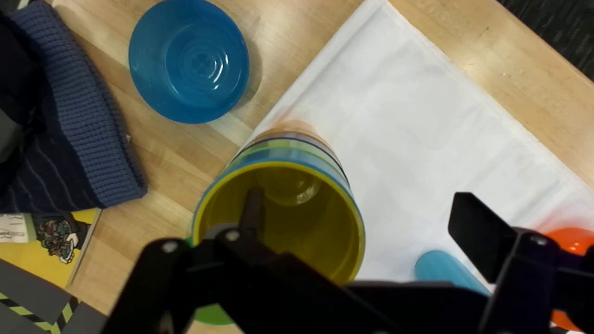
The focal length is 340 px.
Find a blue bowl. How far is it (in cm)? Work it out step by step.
Location: (188, 60)
Opposite edges: (128, 61), (248, 61)
Span in pixels = 248 - 128 = 120 px
Real span ~ 12.2 cm
Depth = focal length * real span / span in pixels = 340 * 12.2 / 120 = 34.6 cm
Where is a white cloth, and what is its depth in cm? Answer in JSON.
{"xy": [408, 120], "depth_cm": 38.7}
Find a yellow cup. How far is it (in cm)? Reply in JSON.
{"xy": [302, 236], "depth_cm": 26.0}
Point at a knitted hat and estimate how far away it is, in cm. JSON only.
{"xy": [93, 115], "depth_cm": 37.0}
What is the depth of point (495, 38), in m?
0.364
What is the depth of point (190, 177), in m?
0.422
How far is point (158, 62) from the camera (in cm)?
37.9
